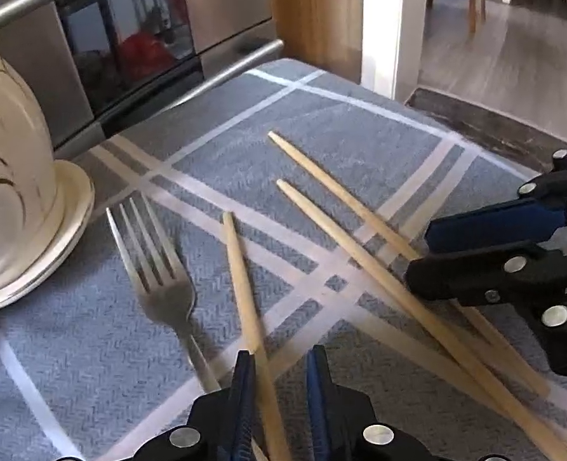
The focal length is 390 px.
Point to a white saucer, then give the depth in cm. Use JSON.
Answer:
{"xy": [72, 221], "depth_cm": 15.6}

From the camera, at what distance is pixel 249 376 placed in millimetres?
105

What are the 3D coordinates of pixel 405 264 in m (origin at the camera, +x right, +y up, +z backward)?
(0.051, -0.014, -0.159)

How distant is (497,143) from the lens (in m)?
1.08

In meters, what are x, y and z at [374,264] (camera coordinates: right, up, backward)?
(0.038, -0.014, -0.157)

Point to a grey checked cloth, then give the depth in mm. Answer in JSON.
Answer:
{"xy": [79, 354], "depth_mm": 138}

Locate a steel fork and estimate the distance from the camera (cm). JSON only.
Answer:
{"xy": [159, 279], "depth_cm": 16.1}

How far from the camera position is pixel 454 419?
0.11 meters

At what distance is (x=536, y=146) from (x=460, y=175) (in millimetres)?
1172

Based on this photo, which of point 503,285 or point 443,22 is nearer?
point 503,285

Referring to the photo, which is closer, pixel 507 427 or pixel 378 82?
pixel 507 427

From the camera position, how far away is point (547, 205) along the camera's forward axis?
0.12 metres

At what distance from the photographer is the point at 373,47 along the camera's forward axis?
101.1 centimetres

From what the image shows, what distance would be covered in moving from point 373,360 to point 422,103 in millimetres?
1279

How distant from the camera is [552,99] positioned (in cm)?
131.8

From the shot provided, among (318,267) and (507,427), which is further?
(318,267)

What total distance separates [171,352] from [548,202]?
0.502 feet

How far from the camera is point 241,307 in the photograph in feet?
0.49

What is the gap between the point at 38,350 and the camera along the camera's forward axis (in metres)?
0.14

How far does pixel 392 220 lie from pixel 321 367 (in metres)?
0.09
